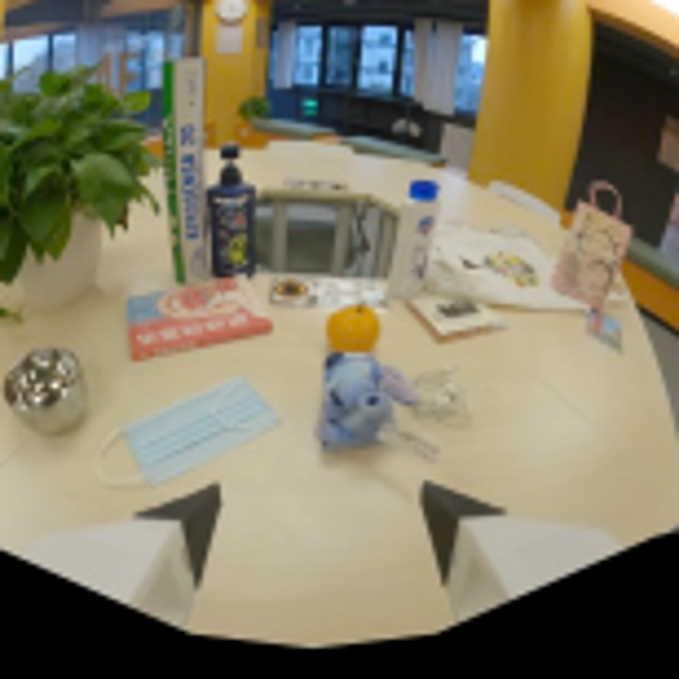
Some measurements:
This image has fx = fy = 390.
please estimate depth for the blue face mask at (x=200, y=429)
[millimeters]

Somewhere near 411 mm.

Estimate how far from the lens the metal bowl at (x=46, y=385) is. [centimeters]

Depth: 38.5 cm.

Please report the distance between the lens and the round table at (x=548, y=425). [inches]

Maybe 18.3 in.

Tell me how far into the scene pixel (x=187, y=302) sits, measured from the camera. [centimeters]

It's 57.8 cm away.

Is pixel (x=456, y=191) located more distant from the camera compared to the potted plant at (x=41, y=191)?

Yes.

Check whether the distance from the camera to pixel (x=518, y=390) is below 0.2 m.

No.

